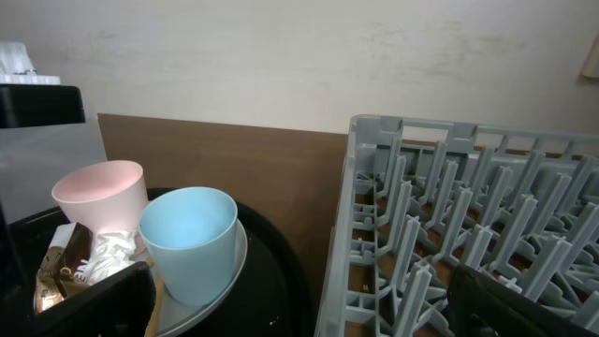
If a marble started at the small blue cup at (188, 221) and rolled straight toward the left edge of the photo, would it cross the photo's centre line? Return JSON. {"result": "no"}
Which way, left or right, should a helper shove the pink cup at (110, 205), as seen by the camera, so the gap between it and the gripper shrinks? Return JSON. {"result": "right"}
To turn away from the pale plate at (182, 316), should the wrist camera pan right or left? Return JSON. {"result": "right"}
